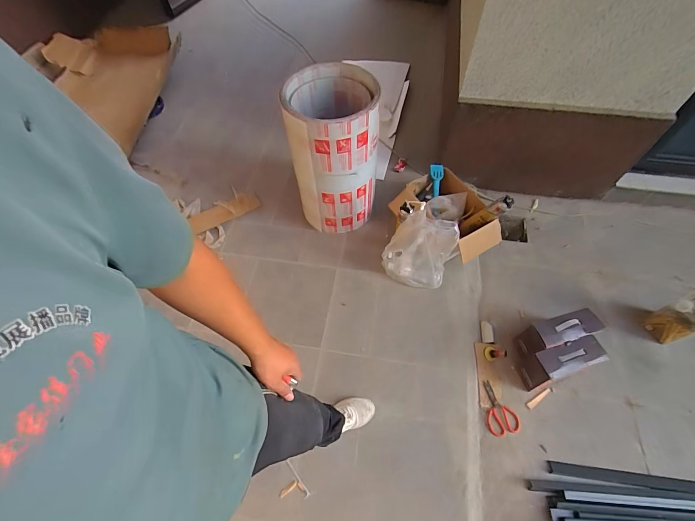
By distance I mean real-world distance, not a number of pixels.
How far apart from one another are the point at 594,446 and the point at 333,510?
3.223 ft

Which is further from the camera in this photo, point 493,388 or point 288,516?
point 493,388

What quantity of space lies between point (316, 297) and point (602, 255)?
1434mm

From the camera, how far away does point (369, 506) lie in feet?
3.673

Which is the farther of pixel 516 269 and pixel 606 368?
pixel 516 269

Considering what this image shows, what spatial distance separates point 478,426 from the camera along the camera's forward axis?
126.7 centimetres

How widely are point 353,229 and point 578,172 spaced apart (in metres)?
1.158

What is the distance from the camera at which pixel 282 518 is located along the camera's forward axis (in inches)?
44.15

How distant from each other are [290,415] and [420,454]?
2.483ft

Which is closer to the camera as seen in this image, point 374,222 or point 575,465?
point 575,465

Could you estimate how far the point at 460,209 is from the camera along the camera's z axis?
1.621 metres

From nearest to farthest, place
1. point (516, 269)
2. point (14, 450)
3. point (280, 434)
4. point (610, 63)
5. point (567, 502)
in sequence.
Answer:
point (14, 450) < point (280, 434) < point (567, 502) < point (610, 63) < point (516, 269)

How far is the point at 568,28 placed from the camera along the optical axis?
121.6 cm

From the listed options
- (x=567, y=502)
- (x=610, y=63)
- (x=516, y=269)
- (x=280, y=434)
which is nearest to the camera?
(x=280, y=434)

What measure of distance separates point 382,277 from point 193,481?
1.302 m

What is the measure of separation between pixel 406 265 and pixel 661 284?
121.6cm

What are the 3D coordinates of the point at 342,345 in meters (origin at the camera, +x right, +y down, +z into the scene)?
(-0.021, 0.364, 1.433)

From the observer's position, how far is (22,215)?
0.467 ft

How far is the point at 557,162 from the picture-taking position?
5.448 feet

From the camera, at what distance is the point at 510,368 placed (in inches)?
53.71

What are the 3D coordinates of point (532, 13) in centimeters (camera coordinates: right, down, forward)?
(66.0, -88.1, 119.7)

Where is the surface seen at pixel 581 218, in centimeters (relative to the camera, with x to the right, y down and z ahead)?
(123.3, -22.3, 177.2)

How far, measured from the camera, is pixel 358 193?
4.926 feet
